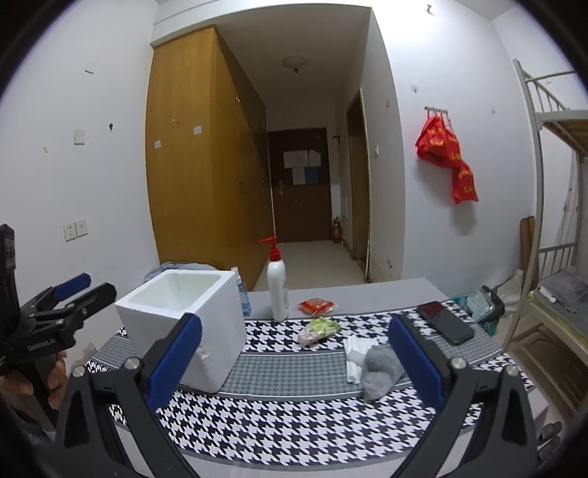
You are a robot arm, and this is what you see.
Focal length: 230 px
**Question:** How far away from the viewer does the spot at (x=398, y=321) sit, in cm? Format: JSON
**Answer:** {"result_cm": 9.8}

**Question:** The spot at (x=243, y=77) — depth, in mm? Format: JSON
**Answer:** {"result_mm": 2031}

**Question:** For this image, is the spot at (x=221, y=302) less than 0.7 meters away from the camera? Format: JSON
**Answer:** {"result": true}

